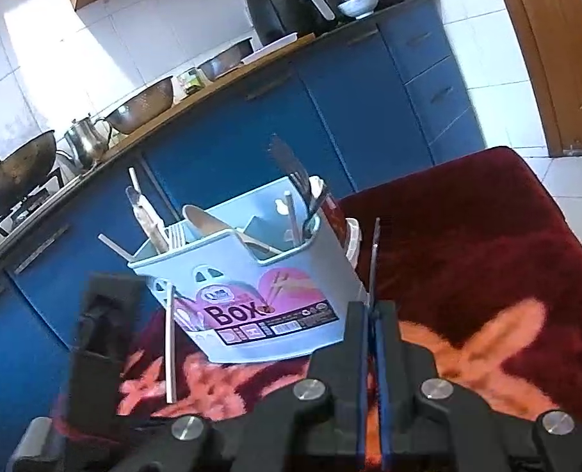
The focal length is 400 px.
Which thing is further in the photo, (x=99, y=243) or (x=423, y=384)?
(x=99, y=243)

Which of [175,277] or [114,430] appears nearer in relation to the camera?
[114,430]

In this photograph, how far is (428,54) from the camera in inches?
50.86

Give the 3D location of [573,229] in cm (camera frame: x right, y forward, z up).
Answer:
(86.8, 98.8, 1.0)

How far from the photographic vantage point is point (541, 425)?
0.06 meters

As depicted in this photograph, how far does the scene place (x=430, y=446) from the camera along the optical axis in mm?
67

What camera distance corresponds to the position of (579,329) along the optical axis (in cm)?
21.0

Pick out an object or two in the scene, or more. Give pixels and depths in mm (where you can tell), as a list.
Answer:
- thin dark utensil (375, 249)
- utensil box (295, 275): 311 mm

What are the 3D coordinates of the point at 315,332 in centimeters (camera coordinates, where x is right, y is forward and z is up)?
(2.0, 34.1, -8.5)

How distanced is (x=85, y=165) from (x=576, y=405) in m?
1.25

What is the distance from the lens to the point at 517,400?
0.641 ft

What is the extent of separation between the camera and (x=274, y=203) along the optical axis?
35.0 centimetres

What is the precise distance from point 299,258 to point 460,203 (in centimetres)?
22.9

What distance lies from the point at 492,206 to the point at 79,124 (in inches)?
44.69

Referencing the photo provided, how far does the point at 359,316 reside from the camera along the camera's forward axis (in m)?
0.11

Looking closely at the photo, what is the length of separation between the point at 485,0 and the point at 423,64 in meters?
0.37

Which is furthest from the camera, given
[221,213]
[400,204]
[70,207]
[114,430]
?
[70,207]

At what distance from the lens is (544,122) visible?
4.188ft
